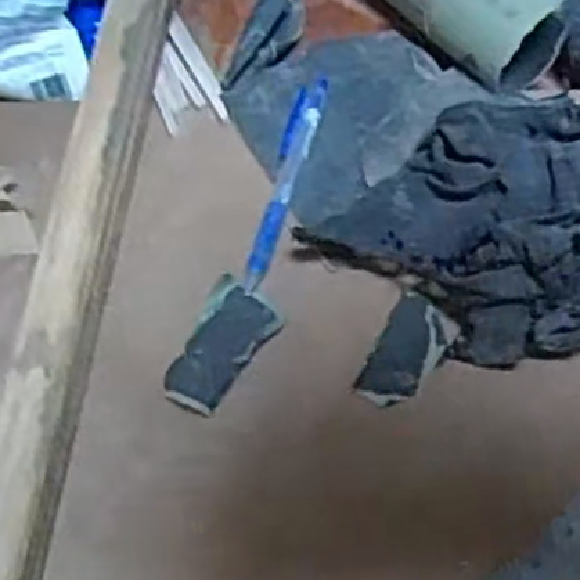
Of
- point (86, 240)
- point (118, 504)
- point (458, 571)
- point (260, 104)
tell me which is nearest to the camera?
point (458, 571)

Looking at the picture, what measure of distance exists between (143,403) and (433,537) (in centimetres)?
15.4

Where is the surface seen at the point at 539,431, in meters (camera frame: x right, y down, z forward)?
(0.112, 0.064, 0.423)

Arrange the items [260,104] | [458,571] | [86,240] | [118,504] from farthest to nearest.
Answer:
[260,104]
[86,240]
[118,504]
[458,571]

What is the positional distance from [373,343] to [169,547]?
0.132 metres

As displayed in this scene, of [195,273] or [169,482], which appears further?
[195,273]

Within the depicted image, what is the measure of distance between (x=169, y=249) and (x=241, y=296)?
5.8 cm

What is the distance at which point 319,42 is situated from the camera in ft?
1.861

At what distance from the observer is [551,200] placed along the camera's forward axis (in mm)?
440

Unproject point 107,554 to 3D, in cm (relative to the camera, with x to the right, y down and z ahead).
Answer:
(-8.1, 11.8, 43.5)

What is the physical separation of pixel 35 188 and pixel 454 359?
23.8cm

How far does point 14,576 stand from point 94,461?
0.215 feet

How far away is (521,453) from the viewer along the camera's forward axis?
0.420m

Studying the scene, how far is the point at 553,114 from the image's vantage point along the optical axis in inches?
18.66

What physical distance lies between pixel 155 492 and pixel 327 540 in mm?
84

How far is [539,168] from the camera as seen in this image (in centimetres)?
44.4

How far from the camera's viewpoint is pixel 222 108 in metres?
0.557

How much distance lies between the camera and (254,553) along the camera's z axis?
0.421 m

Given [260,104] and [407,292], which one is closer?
[407,292]

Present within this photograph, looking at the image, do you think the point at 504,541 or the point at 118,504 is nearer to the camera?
the point at 504,541

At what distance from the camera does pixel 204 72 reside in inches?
22.50

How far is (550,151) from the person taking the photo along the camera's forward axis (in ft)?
1.455

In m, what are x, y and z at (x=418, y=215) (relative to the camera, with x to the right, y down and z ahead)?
(0.062, -0.035, 0.460)
